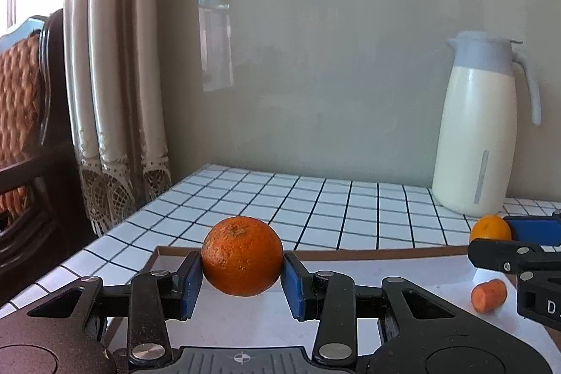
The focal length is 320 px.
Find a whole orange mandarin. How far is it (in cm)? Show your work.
Pixel: (241, 253)
Endpoints: (201, 256), (282, 256)
Size in the image = 282 - 201 = 81 px
Physical size ≈ 3.7 cm
Distance = focal length * physical size / size in the image = 320 * 3.7 / 81 = 14.6 cm
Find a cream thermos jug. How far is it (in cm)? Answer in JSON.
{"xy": [477, 136], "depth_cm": 35.8}
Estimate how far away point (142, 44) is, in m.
0.553
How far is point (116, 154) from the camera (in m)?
0.590
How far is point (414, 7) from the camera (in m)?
0.428
